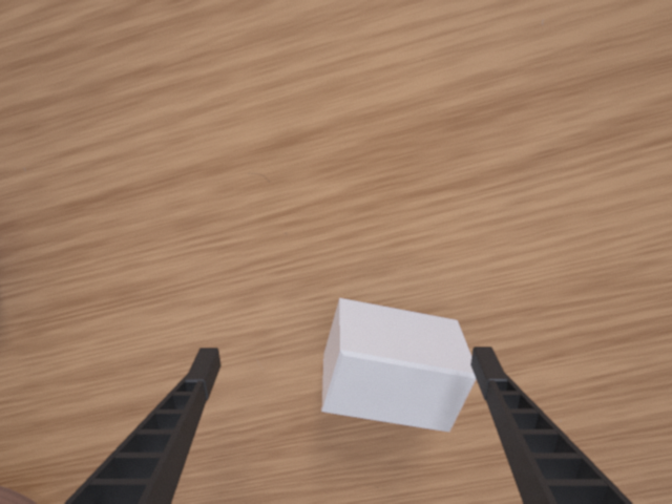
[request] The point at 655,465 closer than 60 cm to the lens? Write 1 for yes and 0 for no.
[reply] 1
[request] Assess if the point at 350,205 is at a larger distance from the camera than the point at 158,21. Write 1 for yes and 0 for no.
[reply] 1
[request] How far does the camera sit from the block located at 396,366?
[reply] 18.0 cm.
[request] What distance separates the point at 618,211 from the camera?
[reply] 19.1 cm.
